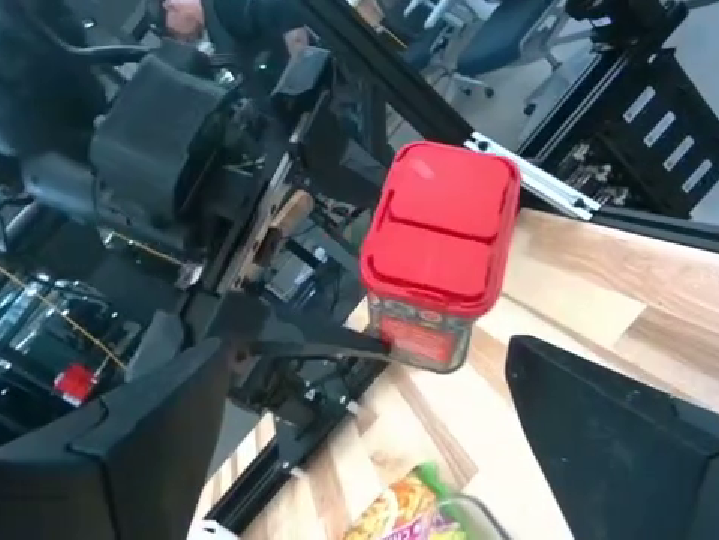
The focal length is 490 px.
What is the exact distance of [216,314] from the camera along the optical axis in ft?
0.655

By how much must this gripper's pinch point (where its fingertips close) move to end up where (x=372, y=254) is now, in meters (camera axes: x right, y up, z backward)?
(0.001, 0.026, -0.060)

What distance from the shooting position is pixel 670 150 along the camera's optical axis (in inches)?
23.44

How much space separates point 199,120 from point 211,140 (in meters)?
0.024

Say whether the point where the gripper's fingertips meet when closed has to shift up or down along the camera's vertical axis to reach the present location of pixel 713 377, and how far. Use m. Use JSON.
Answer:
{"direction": "down", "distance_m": 0.045}

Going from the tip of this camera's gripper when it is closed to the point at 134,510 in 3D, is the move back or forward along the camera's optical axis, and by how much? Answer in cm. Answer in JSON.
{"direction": "back", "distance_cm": 4.7}

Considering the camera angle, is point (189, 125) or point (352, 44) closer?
point (189, 125)

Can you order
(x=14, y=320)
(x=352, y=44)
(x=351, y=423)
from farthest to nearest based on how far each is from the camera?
1. (x=14, y=320)
2. (x=351, y=423)
3. (x=352, y=44)

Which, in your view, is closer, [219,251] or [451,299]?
[451,299]

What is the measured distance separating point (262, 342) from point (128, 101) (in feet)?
0.357

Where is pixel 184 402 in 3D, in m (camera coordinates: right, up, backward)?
(-0.029, -0.022, -0.078)

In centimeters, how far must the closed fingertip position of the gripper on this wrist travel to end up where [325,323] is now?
10.4

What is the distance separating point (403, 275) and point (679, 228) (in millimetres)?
328

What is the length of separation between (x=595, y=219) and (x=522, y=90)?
265.4cm

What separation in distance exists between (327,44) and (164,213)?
355 millimetres

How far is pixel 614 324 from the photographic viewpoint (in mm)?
382

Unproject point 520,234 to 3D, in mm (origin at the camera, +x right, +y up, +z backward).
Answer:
(179, 39, -554)

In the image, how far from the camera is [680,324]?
13.42 inches

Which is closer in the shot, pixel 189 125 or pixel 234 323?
pixel 189 125

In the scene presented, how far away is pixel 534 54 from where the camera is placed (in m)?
2.178

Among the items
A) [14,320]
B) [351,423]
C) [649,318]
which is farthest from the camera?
[14,320]

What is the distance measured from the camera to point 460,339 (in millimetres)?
194

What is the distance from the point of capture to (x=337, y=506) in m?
0.497

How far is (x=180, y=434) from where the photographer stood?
3.05 inches

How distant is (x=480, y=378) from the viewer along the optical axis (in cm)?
45.8

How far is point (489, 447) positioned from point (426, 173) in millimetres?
291

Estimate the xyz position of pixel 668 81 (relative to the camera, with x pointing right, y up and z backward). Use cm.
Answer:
(35.4, 21.5, -57.4)
